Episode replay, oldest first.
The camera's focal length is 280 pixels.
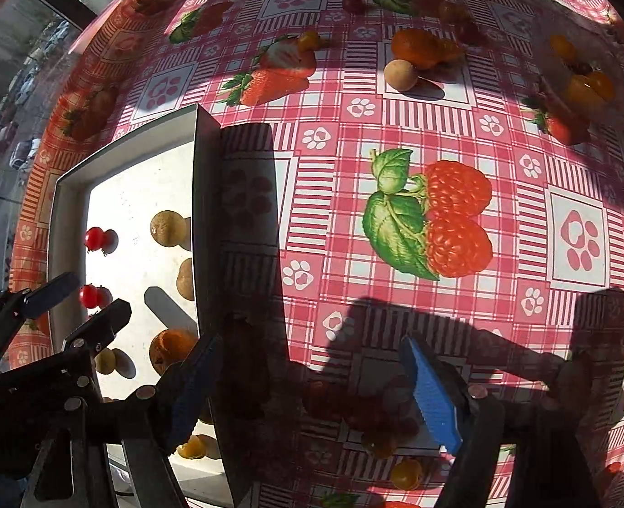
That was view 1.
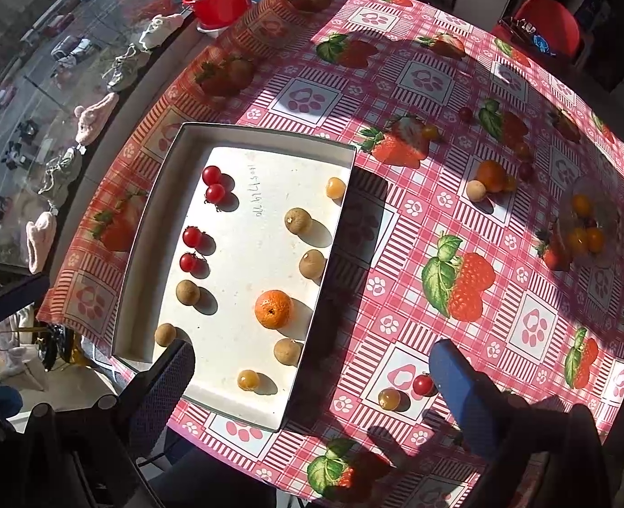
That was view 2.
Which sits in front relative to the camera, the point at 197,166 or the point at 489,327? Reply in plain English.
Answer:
Between the point at 197,166 and the point at 489,327, the one closer to the camera is the point at 489,327.
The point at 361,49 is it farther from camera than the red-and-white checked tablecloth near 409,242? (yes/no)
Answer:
yes
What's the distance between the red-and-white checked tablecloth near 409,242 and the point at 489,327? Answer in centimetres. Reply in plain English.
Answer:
The actual distance between the red-and-white checked tablecloth near 409,242 and the point at 489,327 is close to 13.3 centimeters.
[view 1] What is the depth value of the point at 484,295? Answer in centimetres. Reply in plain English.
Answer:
Looking through the camera, the point at 484,295 is about 14.6 centimeters away.
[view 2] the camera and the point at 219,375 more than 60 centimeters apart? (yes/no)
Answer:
no
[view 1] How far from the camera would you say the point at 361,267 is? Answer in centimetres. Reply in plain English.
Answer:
The distance from the camera to the point at 361,267 is 16.5 centimeters.
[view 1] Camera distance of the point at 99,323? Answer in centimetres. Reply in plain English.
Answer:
Relative to the camera, the point at 99,323 sits at a depth of 12.0 centimeters.
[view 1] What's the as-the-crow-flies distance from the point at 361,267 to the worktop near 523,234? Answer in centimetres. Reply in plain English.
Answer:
Measured point to point, the point at 361,267 and the worktop near 523,234 are 11.1 centimeters apart.
